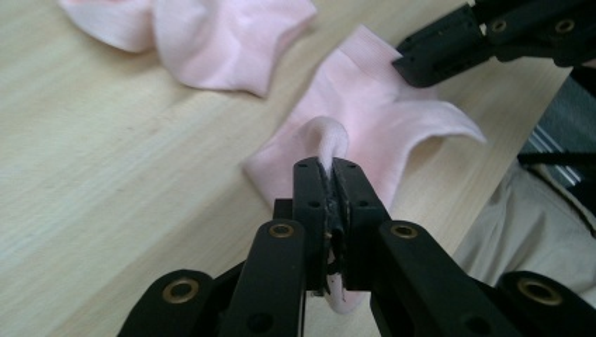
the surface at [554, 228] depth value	22.9 cm
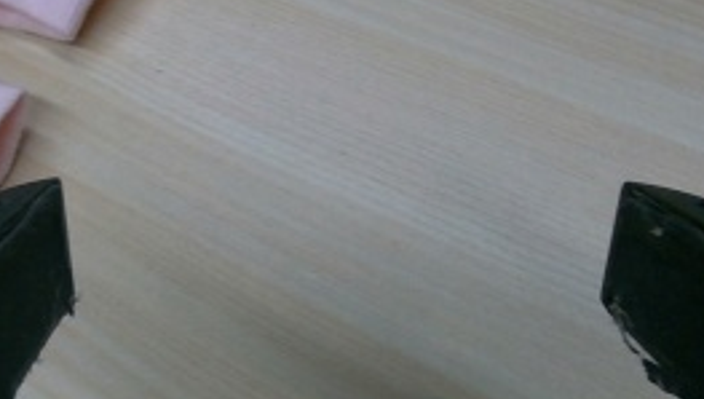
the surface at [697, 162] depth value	16.0 cm
